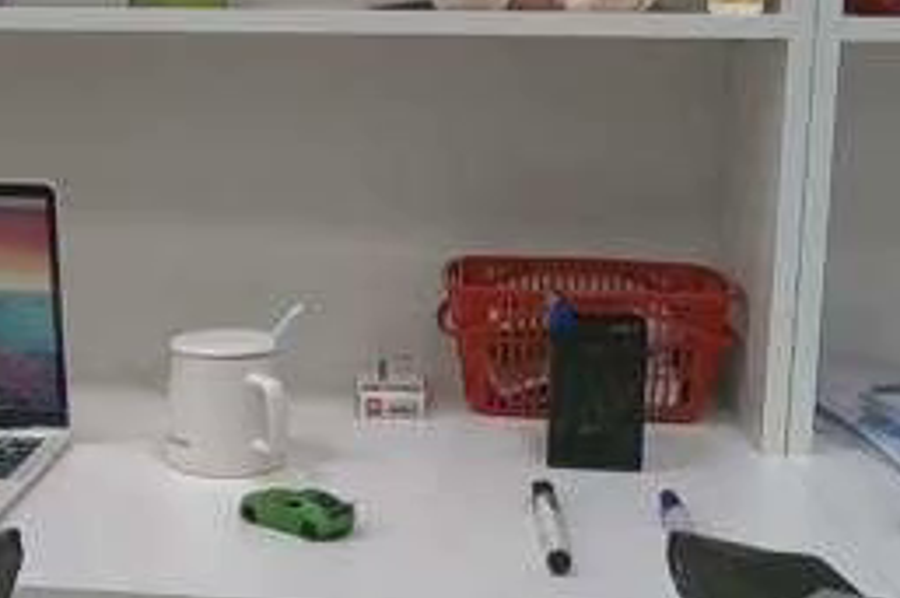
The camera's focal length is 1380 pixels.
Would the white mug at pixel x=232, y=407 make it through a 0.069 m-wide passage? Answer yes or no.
No
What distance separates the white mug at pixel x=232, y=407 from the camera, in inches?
That's 39.7 in.
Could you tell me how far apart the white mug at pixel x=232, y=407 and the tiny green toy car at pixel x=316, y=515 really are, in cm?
14.4 cm
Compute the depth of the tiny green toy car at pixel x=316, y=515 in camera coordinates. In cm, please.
The tiny green toy car at pixel x=316, y=515 sits about 88.8 cm away.
